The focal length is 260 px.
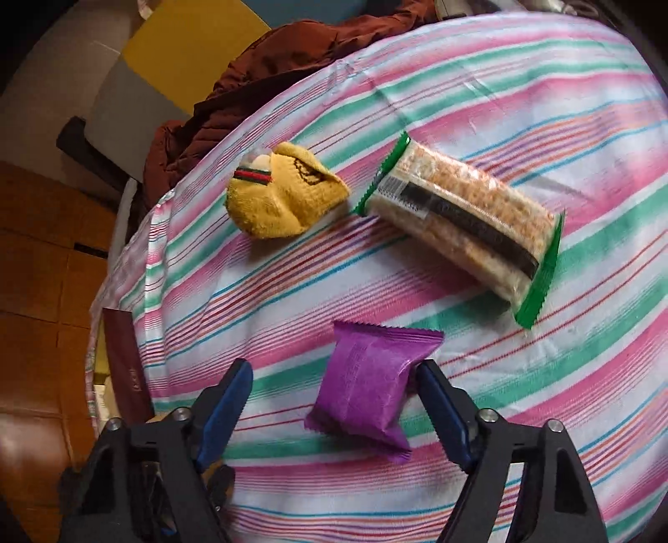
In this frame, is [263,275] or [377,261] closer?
[377,261]

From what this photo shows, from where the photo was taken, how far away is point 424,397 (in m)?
0.101

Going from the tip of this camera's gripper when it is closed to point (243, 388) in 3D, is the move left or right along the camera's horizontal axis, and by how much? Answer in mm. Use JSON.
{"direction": "left", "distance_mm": 39}

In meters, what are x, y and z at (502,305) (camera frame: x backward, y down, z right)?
(-0.106, 0.006, 0.083)

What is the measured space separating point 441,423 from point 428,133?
16.8 centimetres

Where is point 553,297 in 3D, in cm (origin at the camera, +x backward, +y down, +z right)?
(-9.2, 0.2, 10.9)

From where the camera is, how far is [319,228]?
0.166 metres

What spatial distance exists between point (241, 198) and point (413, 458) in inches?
6.92

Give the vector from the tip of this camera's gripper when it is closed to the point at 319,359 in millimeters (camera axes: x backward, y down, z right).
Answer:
(-18, 3, -9)

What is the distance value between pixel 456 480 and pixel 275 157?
0.212m

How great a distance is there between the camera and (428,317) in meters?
0.124

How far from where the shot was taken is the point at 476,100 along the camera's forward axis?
0.124m

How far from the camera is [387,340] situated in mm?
119

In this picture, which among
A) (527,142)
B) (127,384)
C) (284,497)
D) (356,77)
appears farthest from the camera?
(127,384)

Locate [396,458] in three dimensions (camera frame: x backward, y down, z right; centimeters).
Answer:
(-11.3, 8.8, 3.4)

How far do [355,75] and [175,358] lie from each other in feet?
1.083

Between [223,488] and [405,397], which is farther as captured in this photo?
[223,488]

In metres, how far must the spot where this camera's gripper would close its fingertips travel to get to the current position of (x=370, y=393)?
0.030

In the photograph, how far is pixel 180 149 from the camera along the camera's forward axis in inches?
15.55

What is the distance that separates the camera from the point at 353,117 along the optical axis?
17.1 centimetres

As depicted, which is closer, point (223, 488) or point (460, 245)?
point (460, 245)

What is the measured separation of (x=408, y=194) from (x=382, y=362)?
3.27 inches

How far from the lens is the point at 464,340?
112mm

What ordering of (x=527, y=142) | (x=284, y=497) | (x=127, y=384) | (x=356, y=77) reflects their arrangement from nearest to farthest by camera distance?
(x=527, y=142), (x=284, y=497), (x=356, y=77), (x=127, y=384)

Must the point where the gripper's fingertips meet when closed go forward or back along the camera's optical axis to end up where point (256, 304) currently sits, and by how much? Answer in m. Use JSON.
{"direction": "forward", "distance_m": 0.049}

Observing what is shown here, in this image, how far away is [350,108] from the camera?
174 mm
